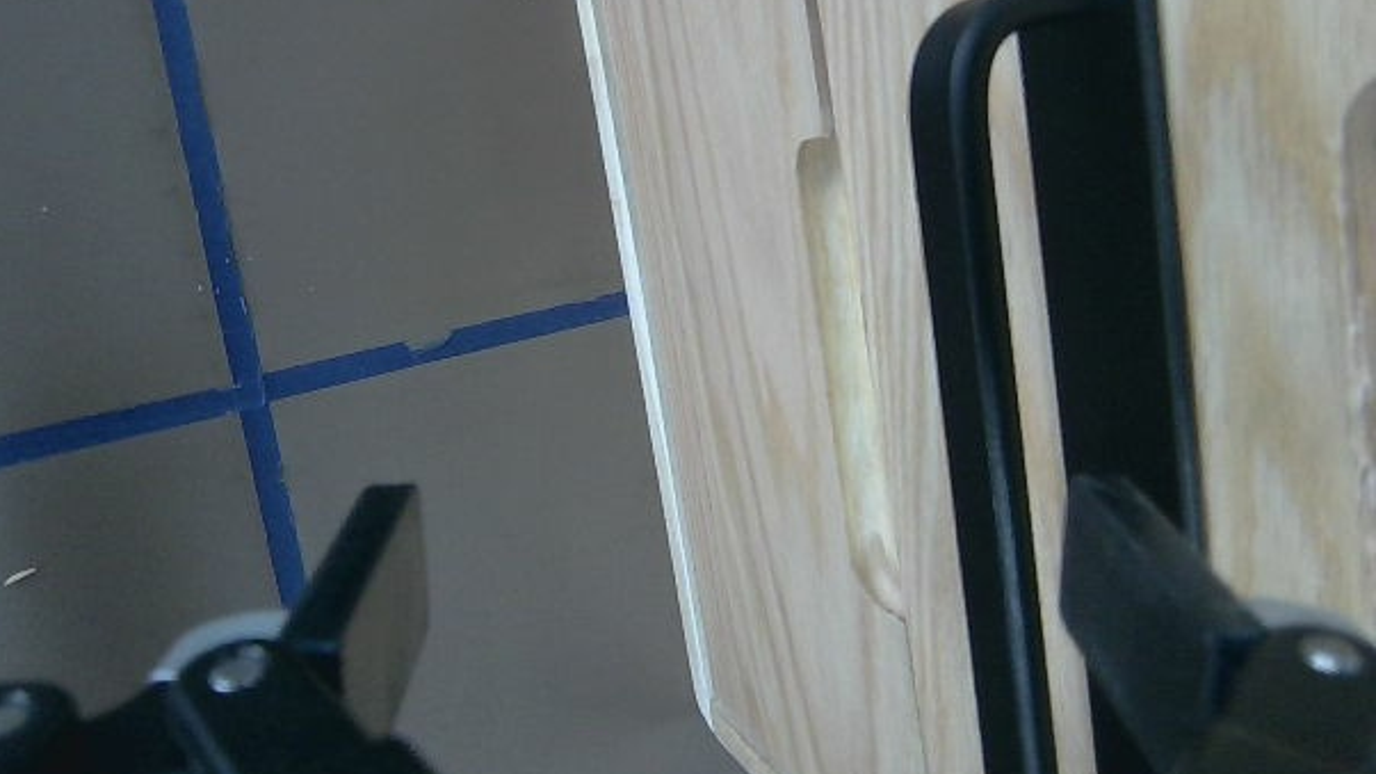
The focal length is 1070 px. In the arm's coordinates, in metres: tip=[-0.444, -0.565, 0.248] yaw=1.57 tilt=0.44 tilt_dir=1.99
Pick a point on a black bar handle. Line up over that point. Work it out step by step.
Black bar handle: at (1091, 170)
Going straight down, the gripper lands at: (444, 348)
Error right in the picture ≈ 0.065 m
Error up in the picture ≈ 0.051 m
Picture right, in the arm's axes = (cos(yaw), sin(yaw)) = (cos(1.57), sin(1.57)) = (0.001, 1.000)
Picture up, in the arm's axes = (-sin(yaw), cos(yaw)) = (-1.000, 0.001)
Move = error right * picture right + error up * picture up = 0.065 * (0.001, 1.000) + 0.051 * (-1.000, 0.001) = (-0.051, 0.065) m
New position = tip + move = (-0.444, -0.565) + (-0.051, 0.065) = (-0.495, -0.500) m
Length of the move = sqrt((-0.051)^2 + 0.065^2) = 0.083 m
Lined up before moving (within 0.02 m)? 0.083 >= 0.02, so no
